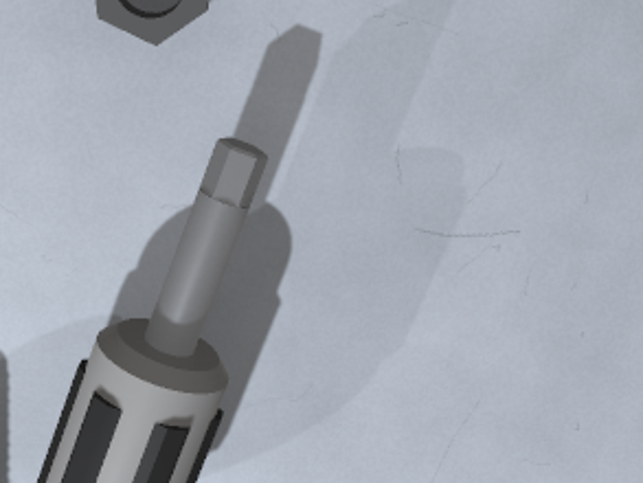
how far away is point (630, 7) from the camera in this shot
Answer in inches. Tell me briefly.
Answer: 8.3 in.
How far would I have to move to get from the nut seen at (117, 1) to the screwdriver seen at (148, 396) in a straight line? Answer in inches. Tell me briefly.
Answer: roughly 2.7 in
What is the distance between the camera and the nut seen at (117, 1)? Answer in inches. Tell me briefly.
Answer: 7.5 in from the camera.
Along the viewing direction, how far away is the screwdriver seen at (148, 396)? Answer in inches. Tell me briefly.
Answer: About 7.7 in.
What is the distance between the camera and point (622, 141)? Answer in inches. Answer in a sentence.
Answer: The camera is 8.6 in from point (622, 141).
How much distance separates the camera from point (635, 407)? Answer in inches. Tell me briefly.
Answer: 9.3 in from the camera.
